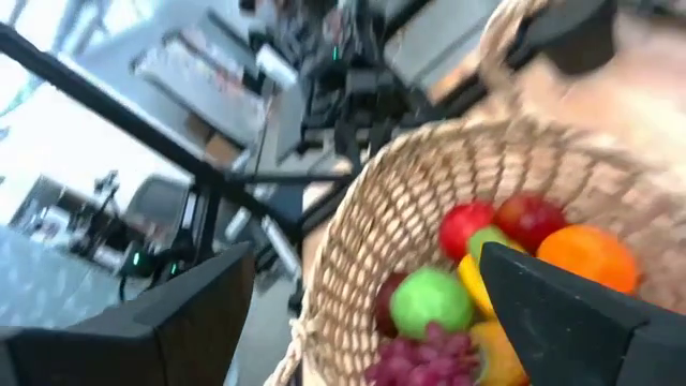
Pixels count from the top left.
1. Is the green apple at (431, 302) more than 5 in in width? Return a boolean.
False
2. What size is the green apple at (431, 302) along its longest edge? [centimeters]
Roughly 8.1 cm
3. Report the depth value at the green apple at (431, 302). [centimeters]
Roughly 33.6 cm
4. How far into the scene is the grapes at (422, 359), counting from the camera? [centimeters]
Roughly 29.6 cm
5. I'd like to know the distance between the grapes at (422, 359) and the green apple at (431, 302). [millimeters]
Roughly 57 mm
